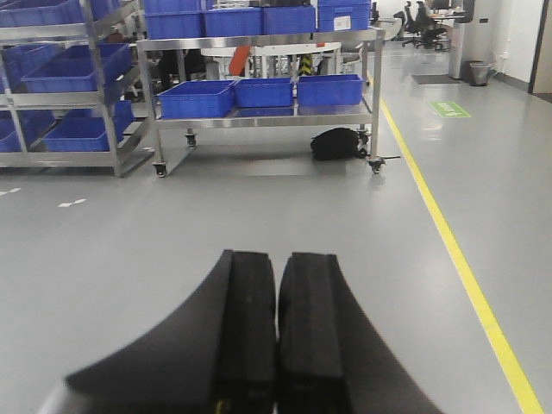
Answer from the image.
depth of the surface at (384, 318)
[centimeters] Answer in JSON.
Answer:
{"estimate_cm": 146}
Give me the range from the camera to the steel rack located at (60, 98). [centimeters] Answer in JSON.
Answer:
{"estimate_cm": 265}
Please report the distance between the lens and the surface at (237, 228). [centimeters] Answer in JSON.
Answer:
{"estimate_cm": 210}
